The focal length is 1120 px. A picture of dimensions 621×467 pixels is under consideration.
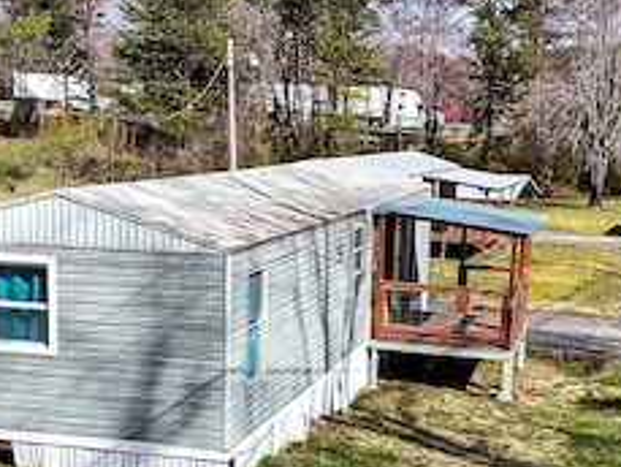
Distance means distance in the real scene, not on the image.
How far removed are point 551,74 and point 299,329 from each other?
32.4m

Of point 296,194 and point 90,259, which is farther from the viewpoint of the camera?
point 296,194

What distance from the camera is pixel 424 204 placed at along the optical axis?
655 inches

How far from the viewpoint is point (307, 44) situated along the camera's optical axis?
152ft

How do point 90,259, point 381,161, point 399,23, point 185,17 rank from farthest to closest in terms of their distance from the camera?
point 399,23 > point 185,17 > point 381,161 > point 90,259

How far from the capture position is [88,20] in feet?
165

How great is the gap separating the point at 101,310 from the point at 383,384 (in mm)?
6643

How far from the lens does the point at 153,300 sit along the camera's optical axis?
1102cm

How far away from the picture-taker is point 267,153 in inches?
1632

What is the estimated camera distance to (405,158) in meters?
24.8

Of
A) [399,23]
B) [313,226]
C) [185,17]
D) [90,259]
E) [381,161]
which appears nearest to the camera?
[90,259]

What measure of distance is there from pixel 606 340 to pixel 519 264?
4410 millimetres

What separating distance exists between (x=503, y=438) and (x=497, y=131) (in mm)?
38236

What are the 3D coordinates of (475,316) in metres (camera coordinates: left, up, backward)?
(-2.50, -1.26, -17.04)

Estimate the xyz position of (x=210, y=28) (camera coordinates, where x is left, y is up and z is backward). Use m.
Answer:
(3.58, 7.21, -40.44)

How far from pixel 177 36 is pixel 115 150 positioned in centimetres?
615

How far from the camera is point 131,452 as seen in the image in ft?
36.7

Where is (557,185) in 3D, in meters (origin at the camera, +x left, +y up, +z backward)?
(-10.57, 1.98, -48.94)

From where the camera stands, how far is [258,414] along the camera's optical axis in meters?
11.9

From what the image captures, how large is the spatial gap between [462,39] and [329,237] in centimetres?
3743

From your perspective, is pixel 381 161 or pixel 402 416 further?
pixel 381 161

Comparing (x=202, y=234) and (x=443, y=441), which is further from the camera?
(x=443, y=441)

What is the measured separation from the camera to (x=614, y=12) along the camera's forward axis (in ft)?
137
